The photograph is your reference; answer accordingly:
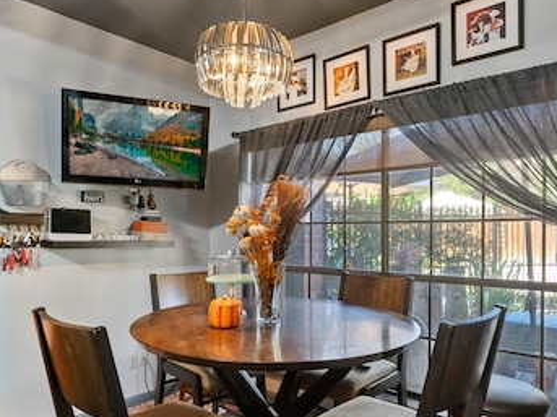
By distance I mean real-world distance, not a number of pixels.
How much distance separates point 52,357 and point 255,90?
1.38 metres

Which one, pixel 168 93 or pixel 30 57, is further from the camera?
pixel 168 93

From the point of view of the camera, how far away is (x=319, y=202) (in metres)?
3.21

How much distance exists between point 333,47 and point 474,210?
4.75 feet

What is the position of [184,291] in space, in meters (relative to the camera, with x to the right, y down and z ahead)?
(-0.61, 0.54, 2.76)

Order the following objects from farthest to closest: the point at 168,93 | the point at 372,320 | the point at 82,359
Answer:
the point at 168,93 > the point at 372,320 > the point at 82,359

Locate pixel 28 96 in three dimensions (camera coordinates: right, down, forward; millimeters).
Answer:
(-1564, -685, 2723)

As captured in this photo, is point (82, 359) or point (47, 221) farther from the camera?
point (47, 221)

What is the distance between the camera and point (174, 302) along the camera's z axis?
270 cm

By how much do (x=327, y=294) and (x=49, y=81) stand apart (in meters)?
2.34

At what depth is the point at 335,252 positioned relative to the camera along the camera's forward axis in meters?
3.13

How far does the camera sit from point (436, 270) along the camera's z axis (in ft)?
8.60

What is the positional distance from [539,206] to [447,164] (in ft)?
1.60

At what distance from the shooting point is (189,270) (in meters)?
3.60

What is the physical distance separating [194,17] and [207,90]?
1.07 m

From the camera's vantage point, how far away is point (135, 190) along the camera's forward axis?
3277 mm

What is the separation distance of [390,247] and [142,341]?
1.79 meters

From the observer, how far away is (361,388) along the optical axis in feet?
6.79

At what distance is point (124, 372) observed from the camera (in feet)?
10.3

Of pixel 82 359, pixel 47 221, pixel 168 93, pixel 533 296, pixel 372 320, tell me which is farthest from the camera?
pixel 168 93

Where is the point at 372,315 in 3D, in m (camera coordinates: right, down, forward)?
(0.44, 0.52, 2.07)

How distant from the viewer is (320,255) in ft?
10.5

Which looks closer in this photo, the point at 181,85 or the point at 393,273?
the point at 393,273
